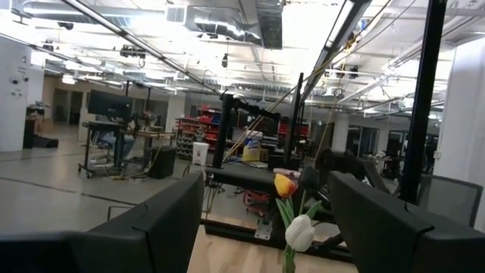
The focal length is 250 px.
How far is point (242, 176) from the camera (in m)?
1.11
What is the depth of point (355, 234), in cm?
8.4
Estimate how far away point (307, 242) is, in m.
0.31
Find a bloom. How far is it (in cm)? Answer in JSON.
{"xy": [285, 185], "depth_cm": 44.9}
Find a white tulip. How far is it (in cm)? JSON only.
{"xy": [300, 230], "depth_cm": 31.1}
